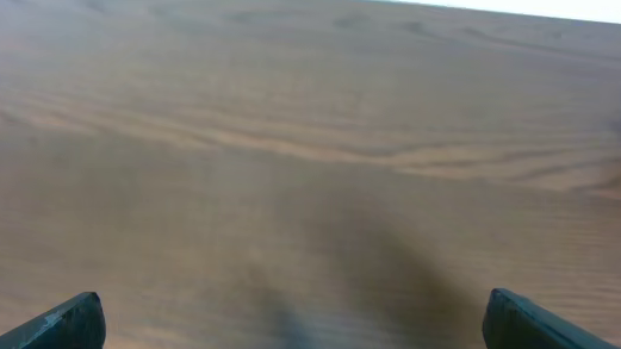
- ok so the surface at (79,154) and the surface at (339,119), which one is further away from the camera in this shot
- The surface at (339,119)
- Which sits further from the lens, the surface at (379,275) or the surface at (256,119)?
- The surface at (256,119)
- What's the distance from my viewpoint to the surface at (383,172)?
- 317 millimeters
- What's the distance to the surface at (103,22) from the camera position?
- 458 millimeters
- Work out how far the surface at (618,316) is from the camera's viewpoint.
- 246 millimeters
